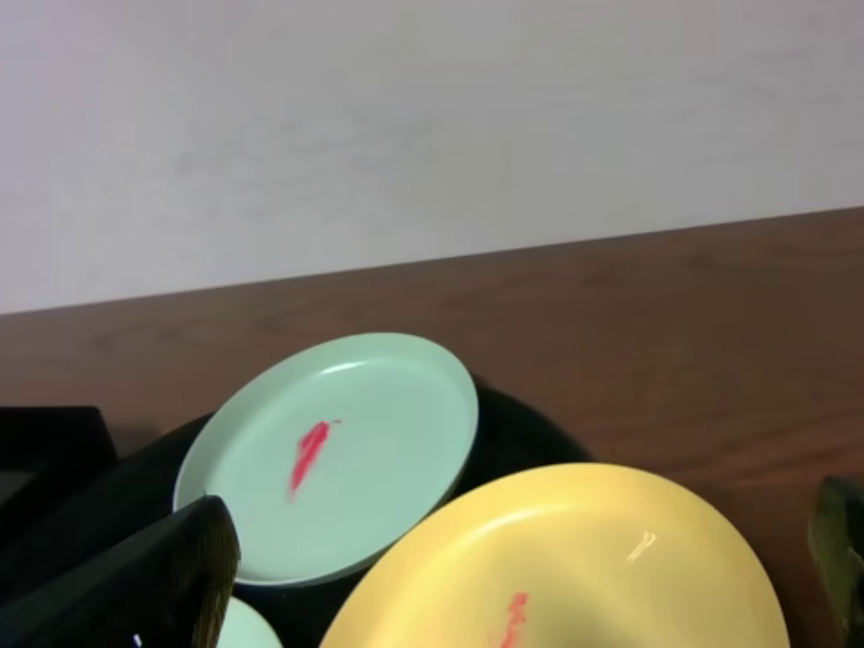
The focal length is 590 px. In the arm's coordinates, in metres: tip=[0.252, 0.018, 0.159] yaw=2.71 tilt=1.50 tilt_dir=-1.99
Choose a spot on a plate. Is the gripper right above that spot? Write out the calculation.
Plate: pixel (580, 555)
Going straight down, the gripper lands: below the picture
Offset right in the picture ≈ 0.008 m
Offset up in the picture ≈ 0.115 m
Picture right, in the arm's axes = (cos(yaw), sin(yaw)) = (cos(2.71), sin(2.71)) = (-0.908, 0.418)
Picture up, in the arm's axes = (-sin(yaw), cos(yaw)) = (-0.418, -0.908)
Move = offset right * picture right + offset up * picture up = 0.008 * (-0.908, 0.418) + 0.115 * (-0.418, -0.908) = (-0.055, -0.101) m
New position = tip + move = (0.252, 0.018) + (-0.055, -0.101) = (0.197, -0.083) m
Length of the move = sqrt((-0.055)^2 + (-0.101)^2) = 0.115 m
Lined up (within 0.02 m)? 0.115 >= 0.02, so no
